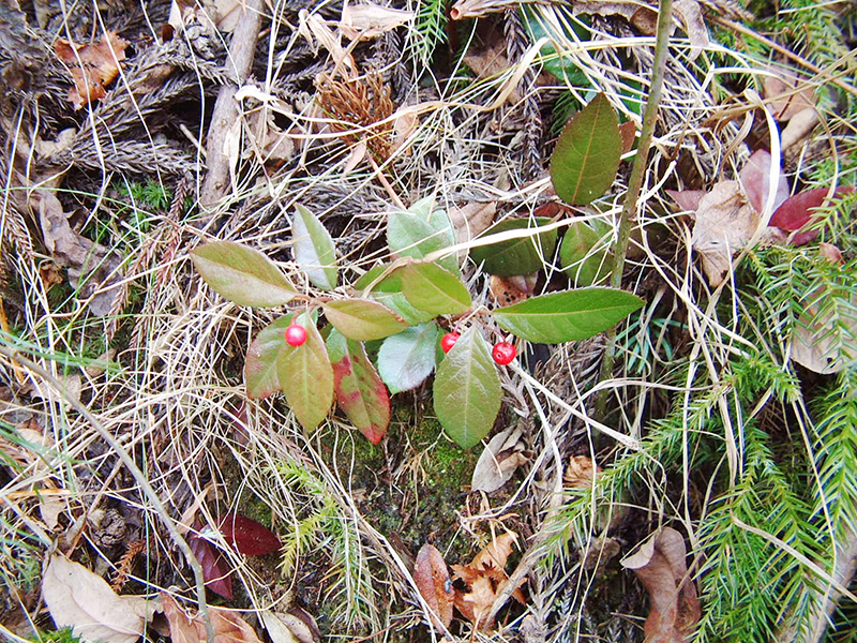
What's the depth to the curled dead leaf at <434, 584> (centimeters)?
24 cm
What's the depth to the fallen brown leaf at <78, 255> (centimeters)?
27 cm
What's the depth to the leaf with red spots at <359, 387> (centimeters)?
23 cm
